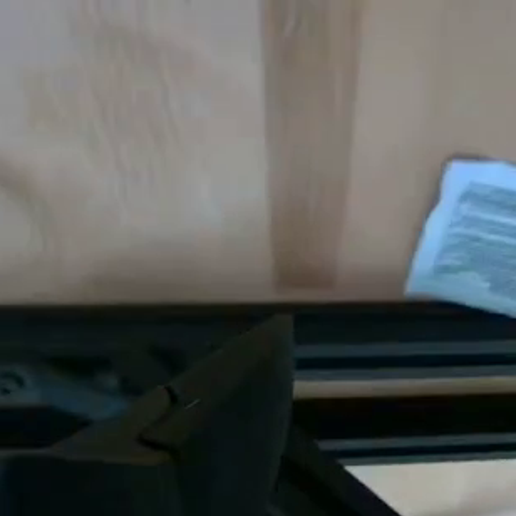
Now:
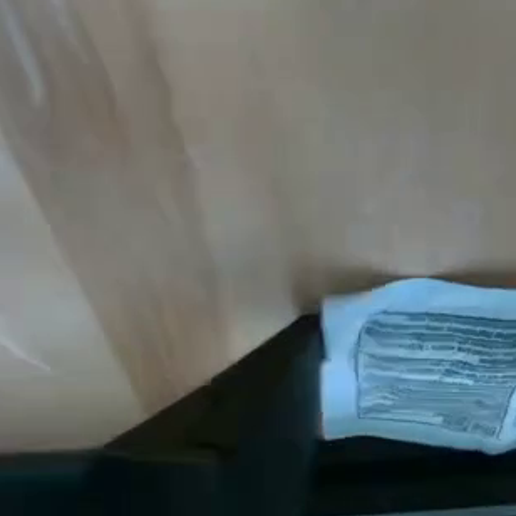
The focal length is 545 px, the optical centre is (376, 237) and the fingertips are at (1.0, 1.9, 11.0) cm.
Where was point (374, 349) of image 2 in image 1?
[464, 211]
